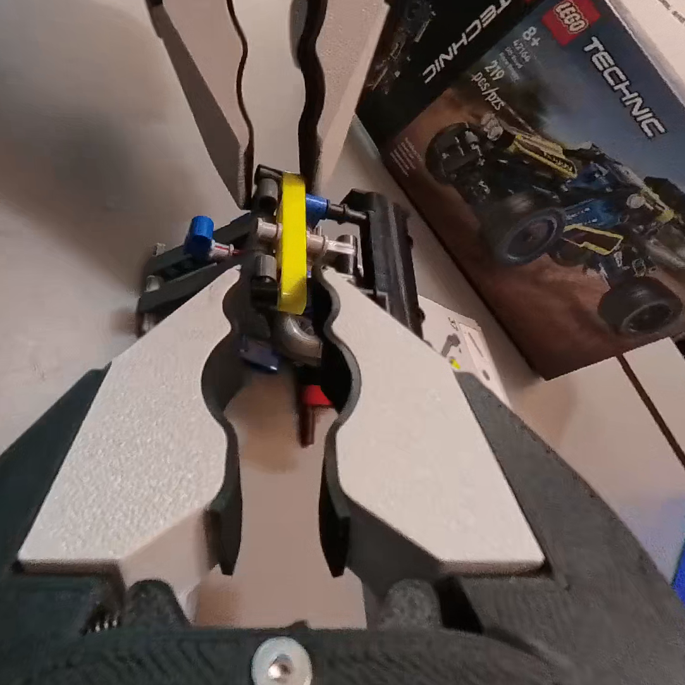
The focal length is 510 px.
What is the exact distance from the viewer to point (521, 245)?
32.6 centimetres

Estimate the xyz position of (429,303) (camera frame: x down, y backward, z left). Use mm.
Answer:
(-25, -310, -47)

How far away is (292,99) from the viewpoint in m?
0.305

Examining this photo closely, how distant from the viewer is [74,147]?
0.613ft

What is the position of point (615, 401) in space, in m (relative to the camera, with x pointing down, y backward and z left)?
(0.043, -0.434, -0.207)

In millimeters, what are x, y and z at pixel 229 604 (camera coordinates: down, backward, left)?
(82, -163, 38)

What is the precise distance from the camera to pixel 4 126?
16.9 cm

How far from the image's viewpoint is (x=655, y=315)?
0.310 meters

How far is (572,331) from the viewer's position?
13.23 inches

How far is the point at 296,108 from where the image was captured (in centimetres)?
30.4

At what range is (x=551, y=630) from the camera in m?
0.062

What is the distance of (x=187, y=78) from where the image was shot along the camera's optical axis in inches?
5.69
